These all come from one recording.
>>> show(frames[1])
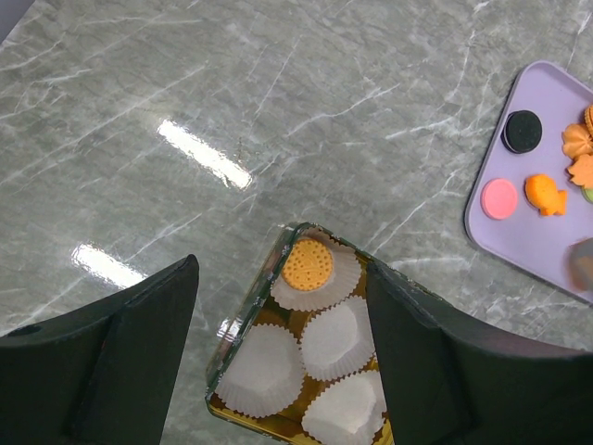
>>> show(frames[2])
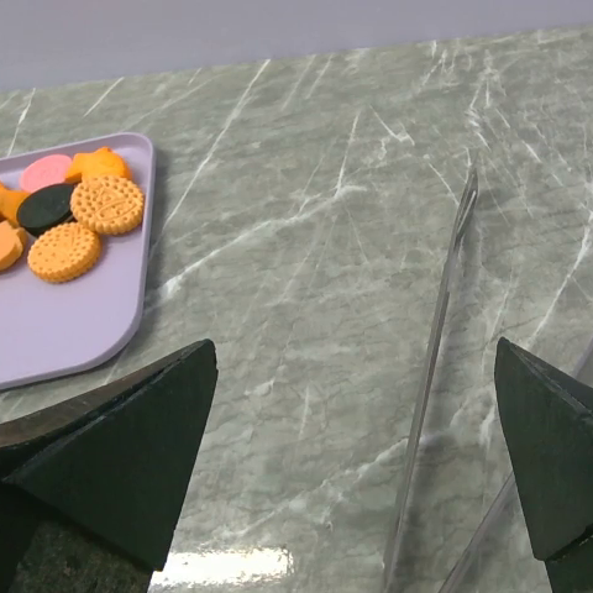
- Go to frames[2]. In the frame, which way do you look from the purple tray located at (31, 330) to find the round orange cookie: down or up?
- Up.
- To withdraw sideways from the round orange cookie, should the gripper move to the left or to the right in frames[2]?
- Right.
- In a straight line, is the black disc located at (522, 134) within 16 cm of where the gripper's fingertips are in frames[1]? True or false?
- False.
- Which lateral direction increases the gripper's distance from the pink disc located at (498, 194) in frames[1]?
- Left.
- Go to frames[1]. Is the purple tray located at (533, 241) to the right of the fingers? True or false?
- True.
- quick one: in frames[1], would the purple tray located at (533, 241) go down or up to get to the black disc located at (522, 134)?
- Up.
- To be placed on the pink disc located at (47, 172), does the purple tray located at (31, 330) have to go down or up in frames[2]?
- Up.
